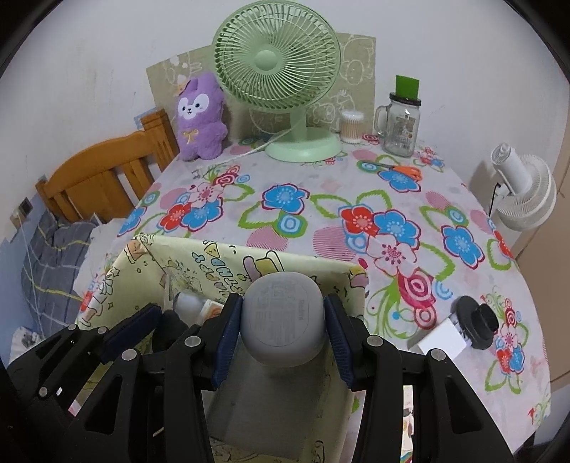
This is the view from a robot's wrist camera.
For the swab pot located at (351, 126) and the green fan located at (276, 61), how much farther from the camera is the first?
About 20.1 centimetres.
Answer this for the image: the grey rounded case located at (283, 321) closer to the camera than the surface at (162, 362)?
Nope.
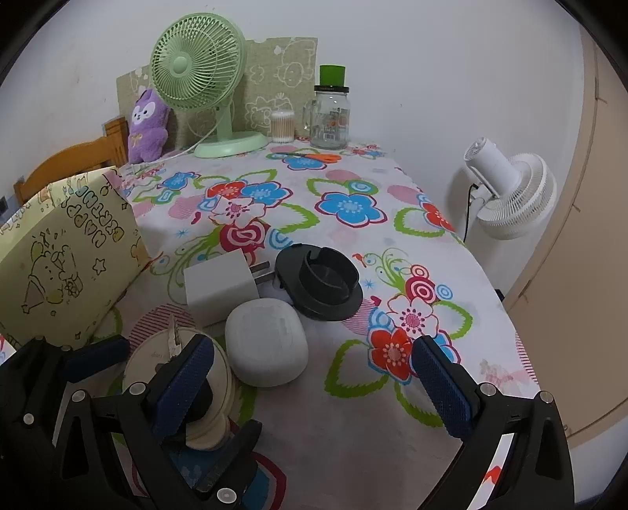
For the surface at (258, 295) and the white case located at (267, 346), how much farther from the camera is the first?
About 3.2 centimetres.
Answer this for the image: the surface at (167, 307) closer to the camera than the surface at (228, 190)?
Yep.
